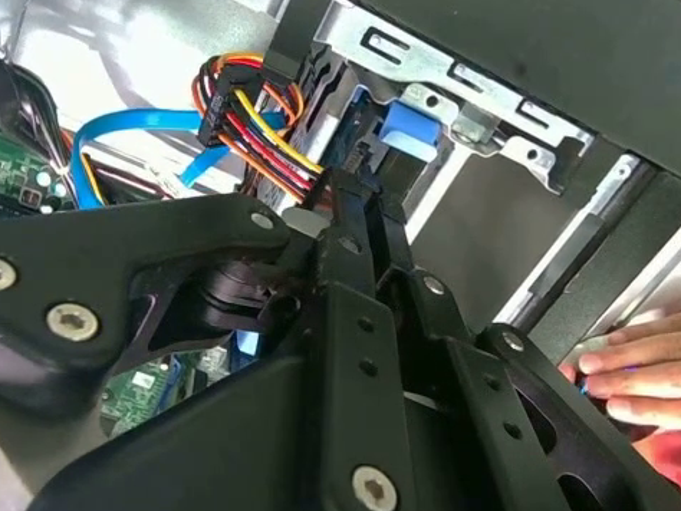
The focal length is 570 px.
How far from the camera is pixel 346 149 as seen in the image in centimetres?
17.4

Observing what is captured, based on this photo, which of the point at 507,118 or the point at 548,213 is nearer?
the point at 507,118

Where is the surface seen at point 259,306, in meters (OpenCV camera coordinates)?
(-0.016, 0.010, 0.114)

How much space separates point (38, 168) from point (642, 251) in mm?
290

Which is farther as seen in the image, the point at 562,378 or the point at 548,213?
the point at 548,213

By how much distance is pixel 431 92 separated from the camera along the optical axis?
0.158 meters

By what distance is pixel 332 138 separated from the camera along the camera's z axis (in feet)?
0.576

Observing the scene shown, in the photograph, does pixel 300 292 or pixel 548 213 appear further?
pixel 548 213

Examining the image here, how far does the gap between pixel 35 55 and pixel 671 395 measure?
0.429 meters

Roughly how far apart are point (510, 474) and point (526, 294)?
4.68 inches

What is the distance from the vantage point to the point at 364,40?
0.458 ft

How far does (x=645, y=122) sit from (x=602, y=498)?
10.3 cm

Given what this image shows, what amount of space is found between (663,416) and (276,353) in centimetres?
37.2

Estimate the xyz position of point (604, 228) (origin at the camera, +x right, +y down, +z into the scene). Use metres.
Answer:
(0.078, -0.008, 0.172)

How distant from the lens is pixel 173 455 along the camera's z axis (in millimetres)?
64

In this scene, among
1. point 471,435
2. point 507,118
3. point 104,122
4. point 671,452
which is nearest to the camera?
point 471,435

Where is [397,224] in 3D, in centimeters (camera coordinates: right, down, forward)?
(1.4, -0.8, 14.7)

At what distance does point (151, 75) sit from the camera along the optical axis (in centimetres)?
30.0

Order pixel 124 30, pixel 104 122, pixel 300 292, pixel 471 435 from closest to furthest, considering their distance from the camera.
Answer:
pixel 471 435
pixel 300 292
pixel 104 122
pixel 124 30

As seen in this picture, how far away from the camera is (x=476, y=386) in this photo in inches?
3.61

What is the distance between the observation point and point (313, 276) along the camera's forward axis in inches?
4.27

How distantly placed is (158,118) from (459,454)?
0.155 m

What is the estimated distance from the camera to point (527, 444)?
8.4 cm
